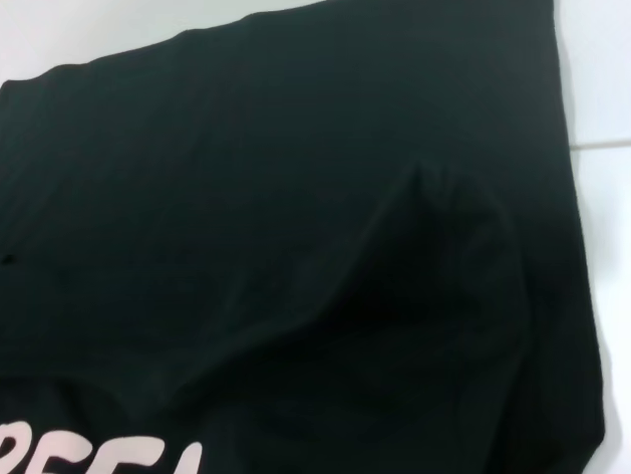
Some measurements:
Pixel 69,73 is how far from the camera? Close to 23.6 inches.
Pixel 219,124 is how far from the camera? Close to 17.8 inches.
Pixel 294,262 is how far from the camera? Close to 13.2 inches.
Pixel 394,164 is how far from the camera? Close to 14.2 inches.
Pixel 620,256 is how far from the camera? Close to 10.8 inches.
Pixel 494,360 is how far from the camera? Close to 10.3 inches.
